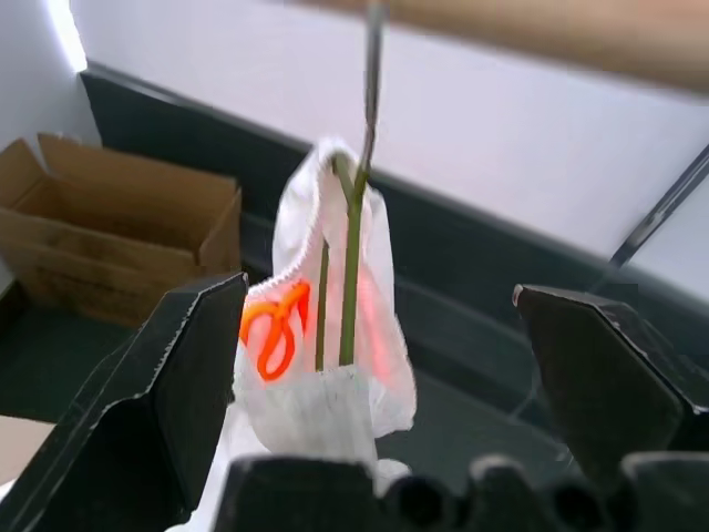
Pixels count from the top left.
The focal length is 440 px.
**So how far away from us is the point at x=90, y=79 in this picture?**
0.874 m

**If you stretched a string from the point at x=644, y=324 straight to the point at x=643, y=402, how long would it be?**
0.014 m

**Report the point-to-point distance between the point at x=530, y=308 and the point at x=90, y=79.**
1.031 m

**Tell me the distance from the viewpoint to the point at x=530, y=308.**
0.102 m

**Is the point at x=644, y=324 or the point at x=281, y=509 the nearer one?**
The point at x=281, y=509

